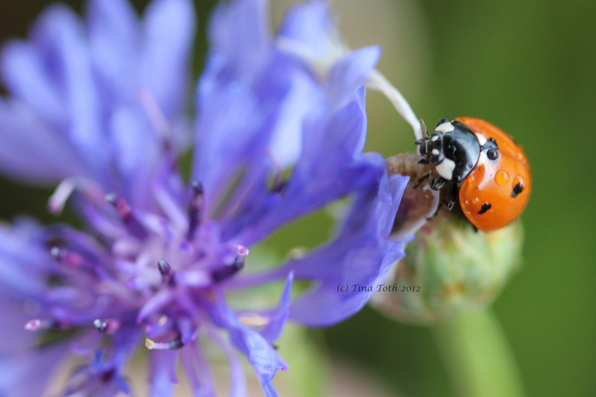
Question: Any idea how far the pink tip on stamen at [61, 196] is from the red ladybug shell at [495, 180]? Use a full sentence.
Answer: The pink tip on stamen at [61, 196] and the red ladybug shell at [495, 180] sit about 1 in from each other.

